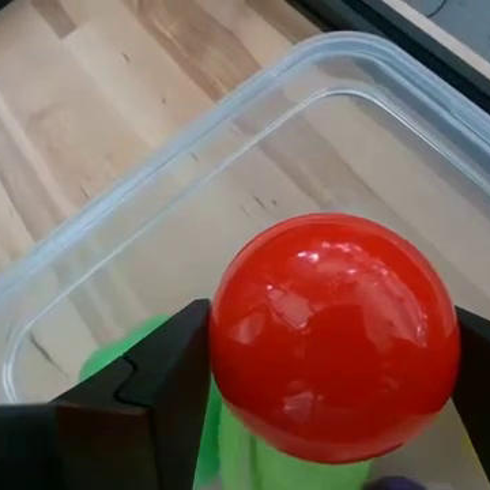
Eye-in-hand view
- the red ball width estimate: 4.9 centimeters
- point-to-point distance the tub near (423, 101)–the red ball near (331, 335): 9.2 centimeters
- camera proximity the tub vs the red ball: The red ball
